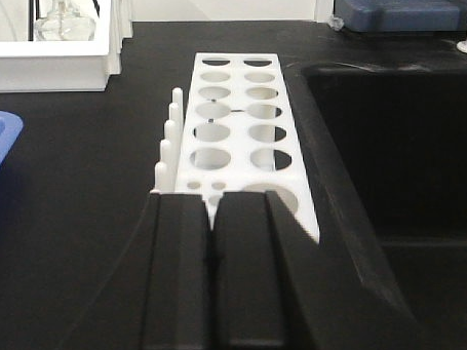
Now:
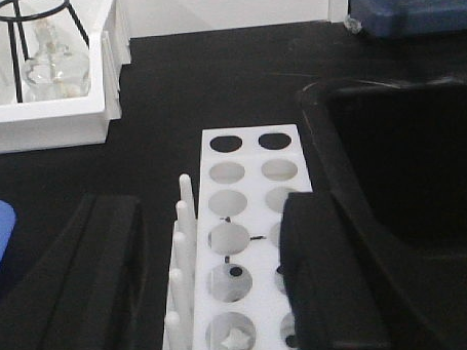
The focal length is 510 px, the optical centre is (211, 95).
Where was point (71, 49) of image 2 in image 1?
[80, 11]
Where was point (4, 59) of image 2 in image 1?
[18, 19]
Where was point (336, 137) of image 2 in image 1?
[312, 98]
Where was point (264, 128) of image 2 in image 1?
[250, 55]
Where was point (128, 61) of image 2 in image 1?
[130, 35]
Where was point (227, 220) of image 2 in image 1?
[213, 100]
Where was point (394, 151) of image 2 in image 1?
[366, 131]
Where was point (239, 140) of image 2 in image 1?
[228, 60]
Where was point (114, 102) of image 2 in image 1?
[116, 56]
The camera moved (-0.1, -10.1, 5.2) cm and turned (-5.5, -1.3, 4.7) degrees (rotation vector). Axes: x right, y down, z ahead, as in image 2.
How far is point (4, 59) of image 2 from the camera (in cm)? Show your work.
Same point in image 1: (18, 19)
Lens distortion: small
With the camera's turn undone = (18, 19) rotated by (5.5, 1.3, -4.7) degrees = (20, -15)
Shift in y = -15 - 59 = -74 px
Pixels from centre = -15 - 95 = -110 px
Depth = (focal length × move down - pixels from centre × move ahead) / shift = (510 × (-10.1) - (-110) × 5.2) / (-74) = (-5151 - (-572)) / (-74) = -4579 / (-74) = 61.9 cm
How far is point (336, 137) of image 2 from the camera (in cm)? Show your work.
Same point in image 1: (312, 98)
Lens distortion: small
With the camera's turn undone = (312, 98) rotated by (5.5, 1.3, -4.7) degrees = (322, 40)
Shift in y = 40 - 137 = -97 px
Pixels from centre = 40 - 95 = -55 px
Depth = (focal length × move down - pixels from centre × move ahead) / shift = (510 × (-10.1) - (-55) × 5.2) / (-97) = (-5151 - (-286)) / (-97) = -4865 / (-97) = 50.2 cm
